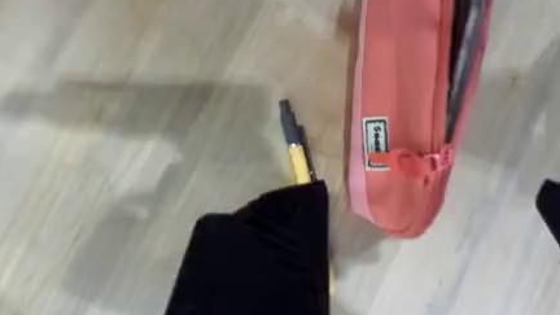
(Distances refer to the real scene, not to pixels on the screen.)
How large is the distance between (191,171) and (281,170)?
0.064 m

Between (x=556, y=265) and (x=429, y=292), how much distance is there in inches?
5.04

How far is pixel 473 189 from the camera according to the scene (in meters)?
0.380

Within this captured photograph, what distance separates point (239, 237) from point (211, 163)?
20.9cm

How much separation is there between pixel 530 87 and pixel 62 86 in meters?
0.363

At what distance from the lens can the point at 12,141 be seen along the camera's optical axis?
1.021 feet

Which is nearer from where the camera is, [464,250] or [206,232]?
[206,232]

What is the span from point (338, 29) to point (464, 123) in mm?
130

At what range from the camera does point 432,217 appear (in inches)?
11.84

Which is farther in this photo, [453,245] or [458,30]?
[453,245]

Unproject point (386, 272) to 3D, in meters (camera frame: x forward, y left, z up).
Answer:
(0.364, -0.084, -0.091)

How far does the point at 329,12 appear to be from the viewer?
352 mm

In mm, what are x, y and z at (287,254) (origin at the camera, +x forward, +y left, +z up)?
(123, -2, -25)

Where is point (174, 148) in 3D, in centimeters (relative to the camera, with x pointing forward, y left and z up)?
(33.1, 7.1, 0.6)

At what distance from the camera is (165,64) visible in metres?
0.329

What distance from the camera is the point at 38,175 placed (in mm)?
314

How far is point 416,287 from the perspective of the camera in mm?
370

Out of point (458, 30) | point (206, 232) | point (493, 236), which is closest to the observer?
point (206, 232)

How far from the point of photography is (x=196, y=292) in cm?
11.2

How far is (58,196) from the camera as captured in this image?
31.7 centimetres

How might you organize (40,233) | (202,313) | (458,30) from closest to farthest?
(202,313), (458,30), (40,233)

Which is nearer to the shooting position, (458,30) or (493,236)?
(458,30)

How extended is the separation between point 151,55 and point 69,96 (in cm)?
5.7
